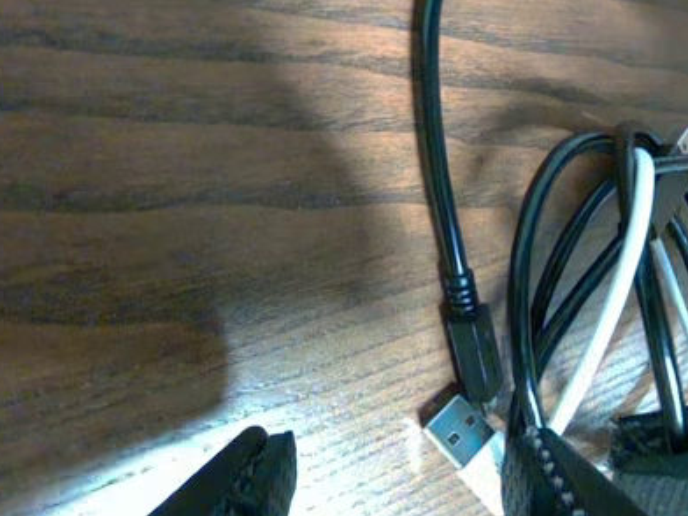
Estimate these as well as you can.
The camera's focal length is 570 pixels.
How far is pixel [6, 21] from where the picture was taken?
9 centimeters

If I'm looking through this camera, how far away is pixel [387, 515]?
13 centimeters

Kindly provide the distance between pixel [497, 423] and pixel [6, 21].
13 centimeters

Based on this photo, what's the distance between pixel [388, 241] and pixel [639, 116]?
9 centimeters

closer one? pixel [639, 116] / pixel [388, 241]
pixel [388, 241]

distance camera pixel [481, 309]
13 centimeters

